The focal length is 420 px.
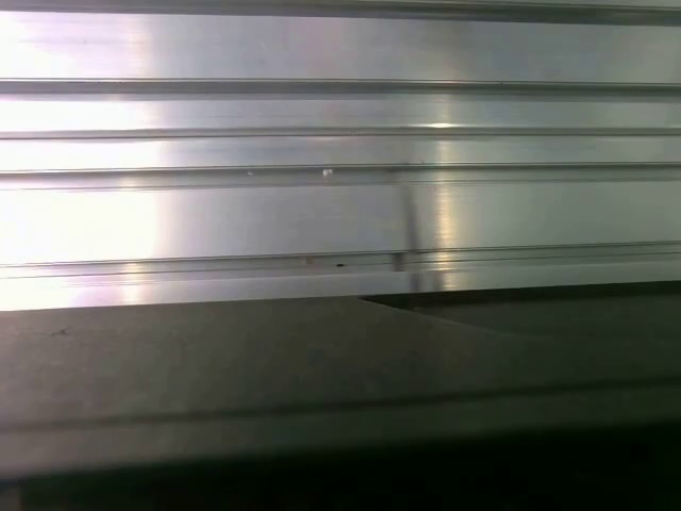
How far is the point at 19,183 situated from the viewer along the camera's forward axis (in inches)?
7.77

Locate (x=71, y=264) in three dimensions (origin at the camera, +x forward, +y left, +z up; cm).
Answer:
(20.9, 13.5, -0.2)

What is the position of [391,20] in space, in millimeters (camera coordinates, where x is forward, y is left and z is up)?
(200, -24, 115)

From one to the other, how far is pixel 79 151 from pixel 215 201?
64mm

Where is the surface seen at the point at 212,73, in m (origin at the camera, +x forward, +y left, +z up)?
(0.191, 0.059, 0.085)

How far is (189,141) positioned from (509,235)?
0.17 meters

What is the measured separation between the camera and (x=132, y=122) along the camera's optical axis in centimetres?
19.1

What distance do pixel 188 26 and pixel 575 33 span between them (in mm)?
189

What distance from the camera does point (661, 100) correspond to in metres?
0.23

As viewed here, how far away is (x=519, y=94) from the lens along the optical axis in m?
0.21

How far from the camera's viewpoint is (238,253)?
0.712 ft

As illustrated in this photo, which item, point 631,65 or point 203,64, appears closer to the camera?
point 203,64

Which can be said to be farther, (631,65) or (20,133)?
(631,65)

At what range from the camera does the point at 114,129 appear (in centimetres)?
19.1

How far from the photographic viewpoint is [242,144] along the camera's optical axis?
19.9 cm

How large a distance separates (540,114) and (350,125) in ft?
0.33

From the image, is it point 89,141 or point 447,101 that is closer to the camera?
point 89,141

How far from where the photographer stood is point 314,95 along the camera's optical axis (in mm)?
198

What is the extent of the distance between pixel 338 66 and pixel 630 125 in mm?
161

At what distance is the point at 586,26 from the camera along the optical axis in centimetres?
21.1

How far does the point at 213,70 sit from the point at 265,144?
0.04 m
